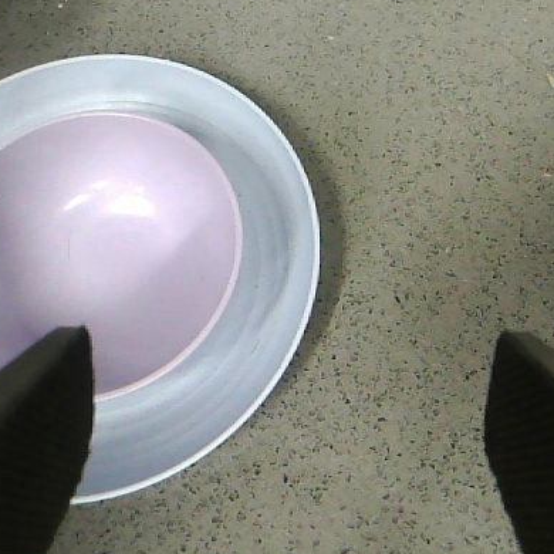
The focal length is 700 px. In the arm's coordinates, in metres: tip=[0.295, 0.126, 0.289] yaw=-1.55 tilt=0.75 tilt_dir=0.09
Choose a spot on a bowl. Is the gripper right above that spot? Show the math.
Bowl: pixel (162, 419)
Where the gripper would land: (316, 442)
Gap right in the image: about -0.069 m
Gap up in the image: about 0.007 m
Image right, in the arm's axes = (cos(yaw), sin(yaw)) = (cos(-1.55), sin(-1.55)) = (0.021, -1.000)
Image up, in the arm's axes = (-sin(yaw), cos(yaw)) = (1.000, 0.021)
Move = gap right * image right + gap up * image up = -0.069 * (0.021, -1.000) + 0.007 * (1.000, 0.021) = (0.006, 0.069) m
Goal = tip + move = (0.295, 0.126) + (0.006, 0.069) = (0.301, 0.195) m
Length of the move = sqrt(0.006^2 + 0.069^2) = 0.069 m
Lined up (within 0.02 m)? 0.069 >= 0.02, so no
